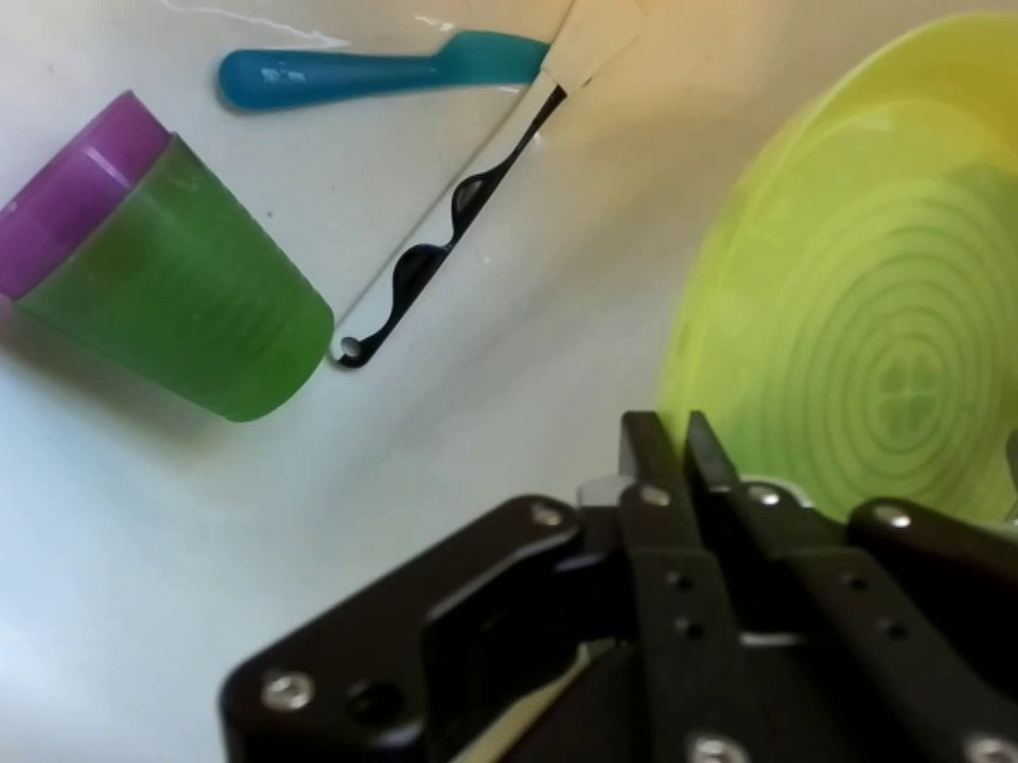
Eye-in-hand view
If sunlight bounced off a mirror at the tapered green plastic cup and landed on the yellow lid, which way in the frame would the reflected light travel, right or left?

right

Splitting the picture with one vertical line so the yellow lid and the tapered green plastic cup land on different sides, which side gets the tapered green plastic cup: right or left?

left

